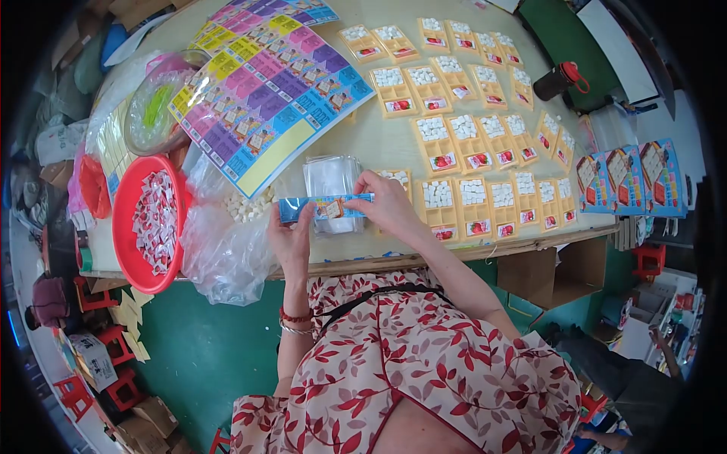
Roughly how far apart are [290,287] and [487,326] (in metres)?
0.278

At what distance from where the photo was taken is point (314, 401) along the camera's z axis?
0.590 ft

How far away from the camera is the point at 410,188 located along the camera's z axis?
45.2cm

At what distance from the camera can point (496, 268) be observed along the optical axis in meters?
1.086

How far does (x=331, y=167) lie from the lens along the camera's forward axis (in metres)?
0.377

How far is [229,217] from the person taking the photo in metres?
0.419

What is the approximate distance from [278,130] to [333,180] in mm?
139

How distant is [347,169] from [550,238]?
21.07 inches

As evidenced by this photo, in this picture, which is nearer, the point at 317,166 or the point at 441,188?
the point at 317,166

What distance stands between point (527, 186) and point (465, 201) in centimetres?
18.7

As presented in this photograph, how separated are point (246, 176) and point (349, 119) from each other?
24.1 cm

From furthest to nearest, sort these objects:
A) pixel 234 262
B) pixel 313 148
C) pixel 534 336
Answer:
pixel 313 148 > pixel 234 262 > pixel 534 336

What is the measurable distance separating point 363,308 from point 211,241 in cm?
30.1

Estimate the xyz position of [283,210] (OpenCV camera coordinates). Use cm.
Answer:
(-11.5, -3.7, 34.1)

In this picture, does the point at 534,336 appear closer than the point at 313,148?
Yes

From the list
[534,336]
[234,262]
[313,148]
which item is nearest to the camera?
[534,336]

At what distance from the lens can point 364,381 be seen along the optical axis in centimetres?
19.6

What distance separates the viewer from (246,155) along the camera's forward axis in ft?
1.164

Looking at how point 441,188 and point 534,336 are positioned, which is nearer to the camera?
point 534,336

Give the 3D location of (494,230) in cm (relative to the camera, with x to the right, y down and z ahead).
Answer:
(30.2, -1.0, 45.1)

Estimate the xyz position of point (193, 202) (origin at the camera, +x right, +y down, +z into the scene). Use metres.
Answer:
(-0.335, -0.065, 0.380)

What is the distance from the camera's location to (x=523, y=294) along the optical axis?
85.3 centimetres

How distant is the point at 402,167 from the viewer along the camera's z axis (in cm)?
45.5
